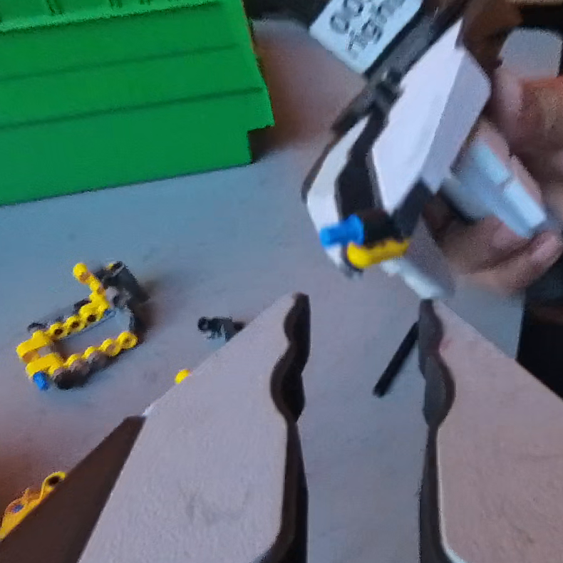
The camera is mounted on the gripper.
Give the 3D distance separating the surface at (561, 87) and the surface at (523, 47). Roughly is fine.
0.31 m.
What depth does the camera see the surface at (523, 47) at? Roughly is fine.
0.50 m.
How far back from the lens is the surface at (383, 418)? Roughly is fine.
0.23 m.
How far away does the surface at (321, 281) sit from the point where this was shot? Roughly is fine.
0.31 m.
Say how far the surface at (230, 209) is from the surface at (38, 467). Roughly is fine.
0.19 m.
How far do you reckon the surface at (383, 418) is from the surface at (321, 281)? Roughly is fine.
0.10 m.
Where along the depth axis is the surface at (561, 87), counting from the camera? Roughly is fine.
0.23 m.
Where along the depth axis is the surface at (38, 467), counting from the camera? Roughly is fine.
0.25 m.
